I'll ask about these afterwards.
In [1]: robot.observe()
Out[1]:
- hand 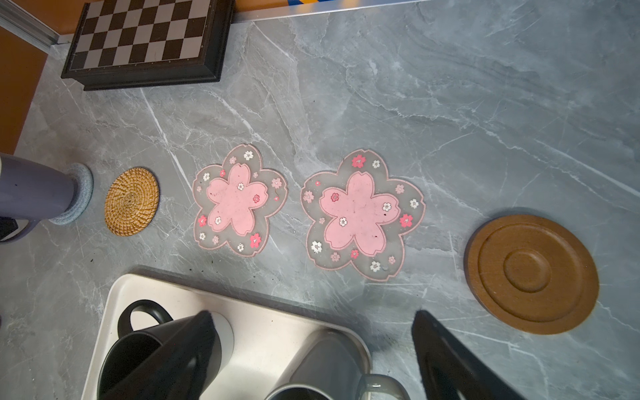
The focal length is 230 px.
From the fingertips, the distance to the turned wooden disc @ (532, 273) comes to 265mm.
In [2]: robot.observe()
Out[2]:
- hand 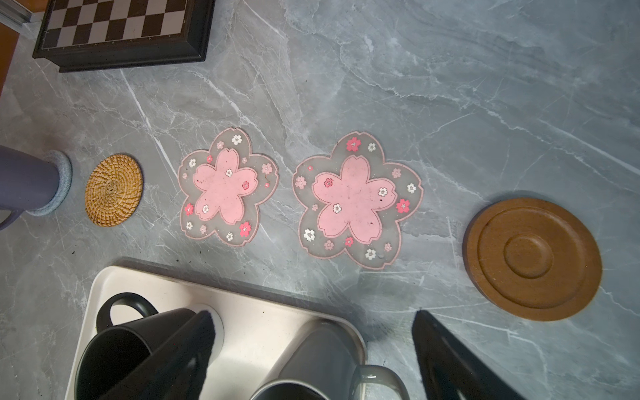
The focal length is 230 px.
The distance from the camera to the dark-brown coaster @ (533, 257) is 220mm.
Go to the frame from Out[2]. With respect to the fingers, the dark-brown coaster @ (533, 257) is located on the right.
